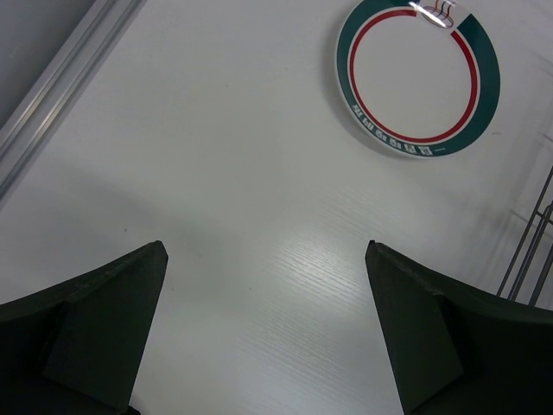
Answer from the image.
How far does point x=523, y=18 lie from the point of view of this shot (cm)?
42.5 cm
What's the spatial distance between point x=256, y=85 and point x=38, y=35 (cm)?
22.3 cm
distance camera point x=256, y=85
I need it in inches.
14.0 in
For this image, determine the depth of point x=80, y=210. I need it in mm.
315 mm
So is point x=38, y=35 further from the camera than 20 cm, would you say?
yes
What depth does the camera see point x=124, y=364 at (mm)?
109 mm
